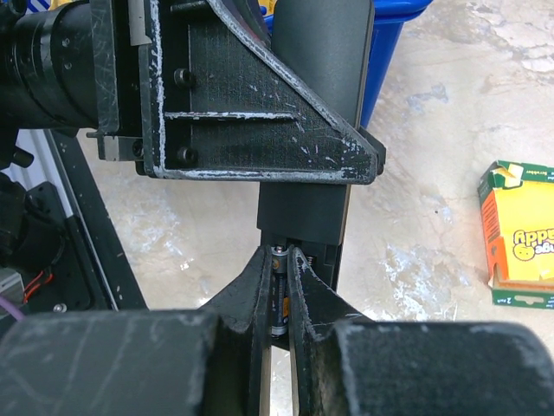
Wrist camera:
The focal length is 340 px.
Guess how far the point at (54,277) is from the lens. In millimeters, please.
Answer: 405 millimeters
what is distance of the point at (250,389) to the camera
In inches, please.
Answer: 2.4 inches
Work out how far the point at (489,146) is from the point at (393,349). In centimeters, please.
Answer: 45.4 centimeters
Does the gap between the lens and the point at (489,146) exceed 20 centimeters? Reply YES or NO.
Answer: YES
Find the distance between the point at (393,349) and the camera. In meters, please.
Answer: 0.032 meters
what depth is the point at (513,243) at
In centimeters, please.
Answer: 31.5 centimeters
